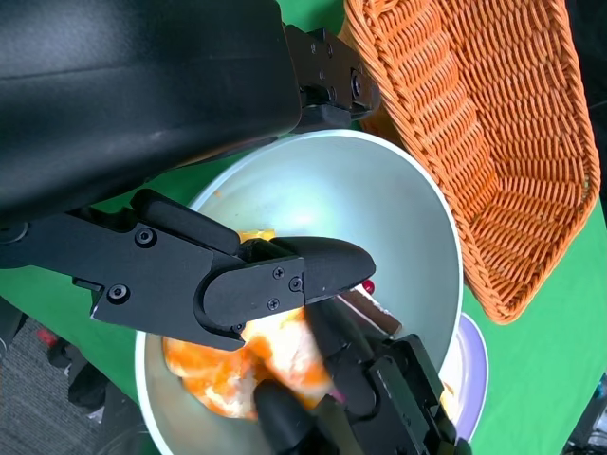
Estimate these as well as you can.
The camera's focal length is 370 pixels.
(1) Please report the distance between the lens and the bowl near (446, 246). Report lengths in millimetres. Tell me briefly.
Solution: The depth of the bowl near (446, 246) is 231 millimetres.
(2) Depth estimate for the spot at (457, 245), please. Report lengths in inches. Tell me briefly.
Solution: The estimated depth of the spot at (457, 245) from the camera is 8.9 inches.
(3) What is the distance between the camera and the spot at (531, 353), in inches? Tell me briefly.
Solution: From where the picture was taken, the spot at (531, 353) is about 19.5 inches away.
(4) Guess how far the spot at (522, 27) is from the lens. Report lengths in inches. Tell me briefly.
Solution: The spot at (522, 27) sits 12.0 inches from the camera.
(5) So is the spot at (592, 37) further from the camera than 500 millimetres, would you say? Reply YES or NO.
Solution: YES
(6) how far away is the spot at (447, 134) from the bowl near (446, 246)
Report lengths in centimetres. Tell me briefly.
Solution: Straight-line distance, the bowl near (446, 246) to the spot at (447, 134): 15.8 centimetres.
